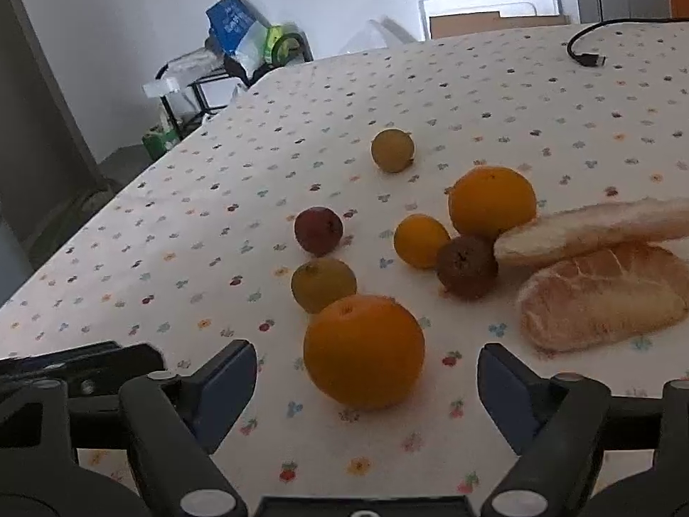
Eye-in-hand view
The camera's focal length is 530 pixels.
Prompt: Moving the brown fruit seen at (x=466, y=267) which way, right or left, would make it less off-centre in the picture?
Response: Left.

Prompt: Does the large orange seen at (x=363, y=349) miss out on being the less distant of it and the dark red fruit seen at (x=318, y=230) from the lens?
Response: No.

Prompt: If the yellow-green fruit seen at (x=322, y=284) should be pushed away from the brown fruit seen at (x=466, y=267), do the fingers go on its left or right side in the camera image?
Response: Right.

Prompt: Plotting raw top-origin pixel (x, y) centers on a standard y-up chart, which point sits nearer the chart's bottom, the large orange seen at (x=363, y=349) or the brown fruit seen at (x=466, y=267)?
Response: The brown fruit.

